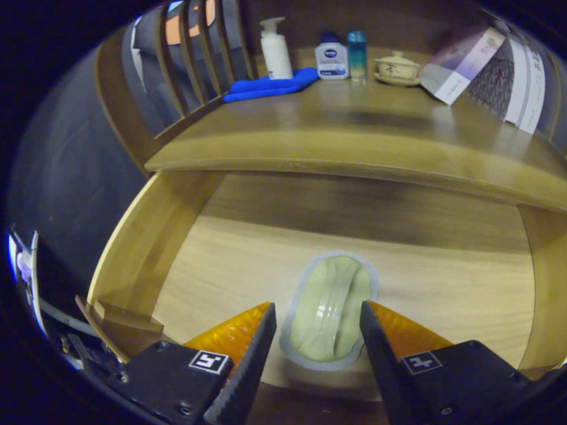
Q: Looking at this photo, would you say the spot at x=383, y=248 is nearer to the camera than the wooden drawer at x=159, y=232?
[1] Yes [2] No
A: 1
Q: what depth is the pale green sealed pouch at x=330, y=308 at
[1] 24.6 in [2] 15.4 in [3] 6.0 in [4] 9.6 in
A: 3
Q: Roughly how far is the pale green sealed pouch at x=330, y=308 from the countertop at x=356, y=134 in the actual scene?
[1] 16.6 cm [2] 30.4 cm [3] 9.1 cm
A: 1
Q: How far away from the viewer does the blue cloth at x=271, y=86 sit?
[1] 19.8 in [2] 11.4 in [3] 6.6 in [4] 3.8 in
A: 2
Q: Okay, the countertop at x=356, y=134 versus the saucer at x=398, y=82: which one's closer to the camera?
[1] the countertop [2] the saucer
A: 1
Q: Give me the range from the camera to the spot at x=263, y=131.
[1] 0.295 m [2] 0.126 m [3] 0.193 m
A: 3
